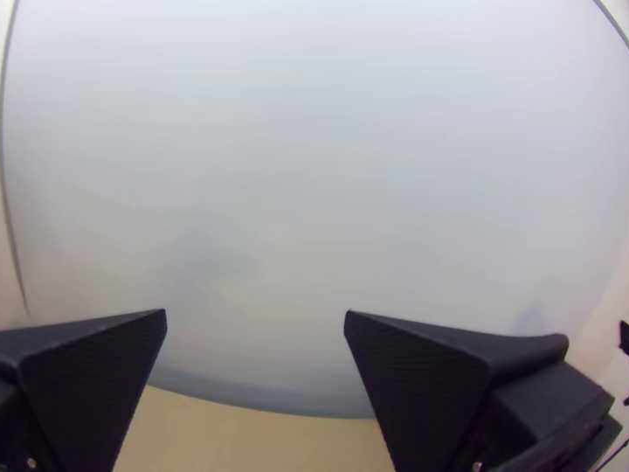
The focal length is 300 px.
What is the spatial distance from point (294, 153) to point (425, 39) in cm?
30.6

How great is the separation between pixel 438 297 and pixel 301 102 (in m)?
0.471

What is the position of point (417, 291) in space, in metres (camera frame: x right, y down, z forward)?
(0.215, 0.111, 0.593)

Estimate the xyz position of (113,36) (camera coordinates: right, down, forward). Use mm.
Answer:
(-326, -358, 350)

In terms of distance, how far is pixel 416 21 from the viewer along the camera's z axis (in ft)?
1.276

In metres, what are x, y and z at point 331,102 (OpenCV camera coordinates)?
(0.033, -0.206, 0.438)

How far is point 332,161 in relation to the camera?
47.6 centimetres

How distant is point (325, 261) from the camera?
1.795 ft

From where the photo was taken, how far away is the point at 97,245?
49.8 centimetres

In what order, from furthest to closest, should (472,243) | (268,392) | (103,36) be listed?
1. (268,392)
2. (472,243)
3. (103,36)

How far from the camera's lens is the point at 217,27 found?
14.72 inches

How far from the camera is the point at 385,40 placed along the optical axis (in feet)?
1.319

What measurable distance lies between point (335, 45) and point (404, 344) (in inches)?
18.09

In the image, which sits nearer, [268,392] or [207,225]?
[207,225]

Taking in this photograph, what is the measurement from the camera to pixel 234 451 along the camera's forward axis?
43.3 cm

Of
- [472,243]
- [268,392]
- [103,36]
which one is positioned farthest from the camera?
[268,392]

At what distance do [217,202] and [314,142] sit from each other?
190mm

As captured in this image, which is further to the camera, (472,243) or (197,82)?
(472,243)

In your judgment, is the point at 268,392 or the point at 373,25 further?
the point at 268,392

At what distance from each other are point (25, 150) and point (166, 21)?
0.417 metres

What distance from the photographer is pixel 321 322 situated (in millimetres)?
603

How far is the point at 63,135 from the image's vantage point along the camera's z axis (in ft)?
1.332

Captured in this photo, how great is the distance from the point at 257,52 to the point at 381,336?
45.2 centimetres
